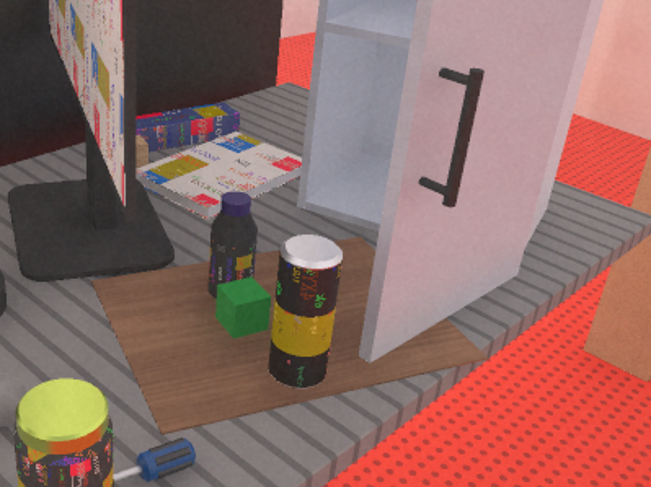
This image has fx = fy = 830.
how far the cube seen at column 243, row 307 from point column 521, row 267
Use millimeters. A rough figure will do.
362 millimetres

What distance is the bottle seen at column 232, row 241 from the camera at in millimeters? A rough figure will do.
817 millimetres

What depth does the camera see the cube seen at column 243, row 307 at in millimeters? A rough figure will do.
787 millimetres

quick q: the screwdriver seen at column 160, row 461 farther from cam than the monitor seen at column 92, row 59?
no

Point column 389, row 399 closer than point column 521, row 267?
yes

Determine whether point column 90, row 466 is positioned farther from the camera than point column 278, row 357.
no

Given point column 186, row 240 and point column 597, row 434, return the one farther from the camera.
point column 597, row 434

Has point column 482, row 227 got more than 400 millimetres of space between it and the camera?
yes

